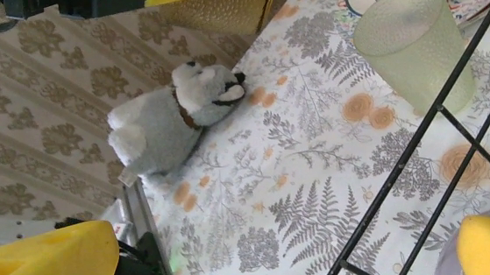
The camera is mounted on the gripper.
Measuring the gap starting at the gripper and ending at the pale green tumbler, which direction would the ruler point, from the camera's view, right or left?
right
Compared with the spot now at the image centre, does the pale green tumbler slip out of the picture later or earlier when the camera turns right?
later
